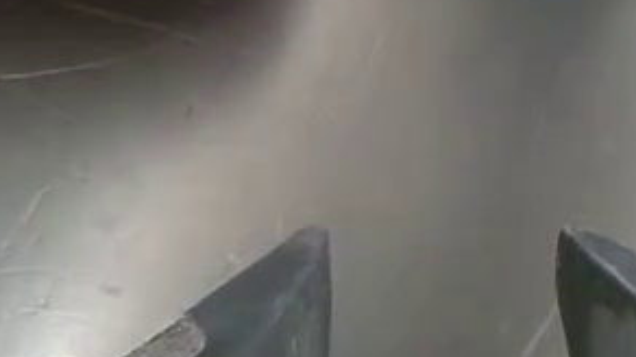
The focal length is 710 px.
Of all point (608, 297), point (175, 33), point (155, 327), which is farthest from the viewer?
point (175, 33)

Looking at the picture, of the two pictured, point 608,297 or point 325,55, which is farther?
point 325,55

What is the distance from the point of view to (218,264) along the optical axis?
8.29 inches

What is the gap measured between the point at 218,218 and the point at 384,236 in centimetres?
5.2

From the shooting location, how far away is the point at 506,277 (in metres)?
0.227

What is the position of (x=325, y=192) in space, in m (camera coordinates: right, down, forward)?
(0.003, 0.004, 0.228)

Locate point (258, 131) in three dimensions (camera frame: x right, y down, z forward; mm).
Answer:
(-19, -15, 233)

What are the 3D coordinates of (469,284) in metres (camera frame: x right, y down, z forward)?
(0.049, 0.034, 0.224)

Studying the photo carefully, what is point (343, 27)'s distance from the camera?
0.259 metres

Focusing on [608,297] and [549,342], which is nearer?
[608,297]

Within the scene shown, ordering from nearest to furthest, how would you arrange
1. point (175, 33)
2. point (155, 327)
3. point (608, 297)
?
1. point (608, 297)
2. point (155, 327)
3. point (175, 33)

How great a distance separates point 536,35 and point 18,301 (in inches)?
8.19

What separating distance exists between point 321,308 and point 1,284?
13.0cm

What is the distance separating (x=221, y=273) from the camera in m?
0.210

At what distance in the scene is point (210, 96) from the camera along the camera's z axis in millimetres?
235

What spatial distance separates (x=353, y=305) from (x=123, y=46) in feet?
0.370

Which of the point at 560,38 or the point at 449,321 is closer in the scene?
the point at 449,321

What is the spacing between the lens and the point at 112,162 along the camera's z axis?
0.218m

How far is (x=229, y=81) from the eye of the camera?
0.785 feet

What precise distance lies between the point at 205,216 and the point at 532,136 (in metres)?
0.122

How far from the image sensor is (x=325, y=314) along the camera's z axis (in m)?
0.104

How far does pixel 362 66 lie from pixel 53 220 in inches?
4.51

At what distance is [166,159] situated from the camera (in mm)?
222
